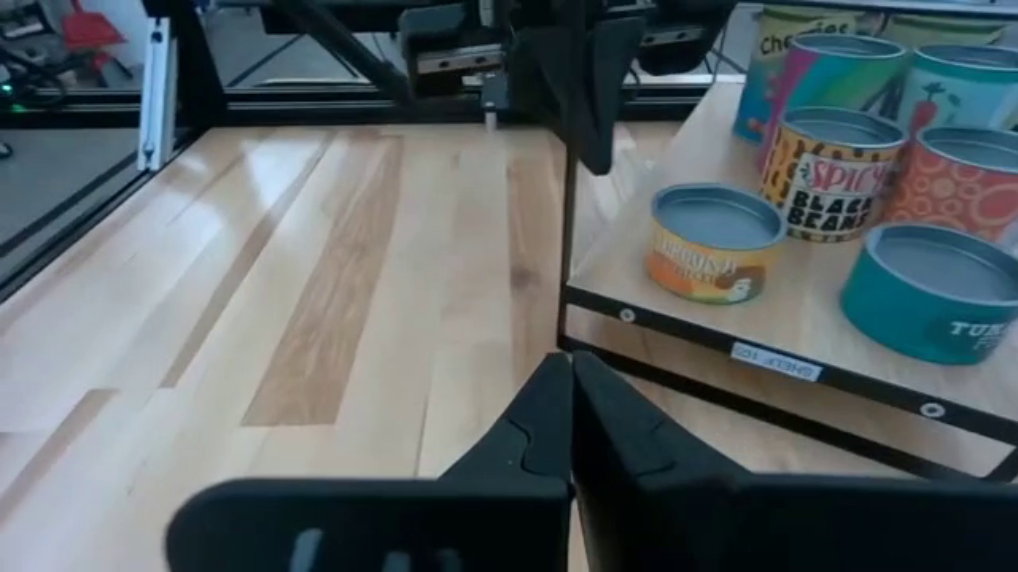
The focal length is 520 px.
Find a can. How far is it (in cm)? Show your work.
Pixel: (719, 228)
Edge pixels: (653, 232), (774, 256)
Apparent size = sqrt((774 - 653)**2 + (256 - 232)**2) = 123 px
Actual size ~ 5.9 cm
Depth = focal length * actual size / apparent size = 520 * 5.9 / 123 = 24.9 cm
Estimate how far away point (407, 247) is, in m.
0.391
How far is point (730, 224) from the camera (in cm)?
26.4
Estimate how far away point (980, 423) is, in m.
0.209
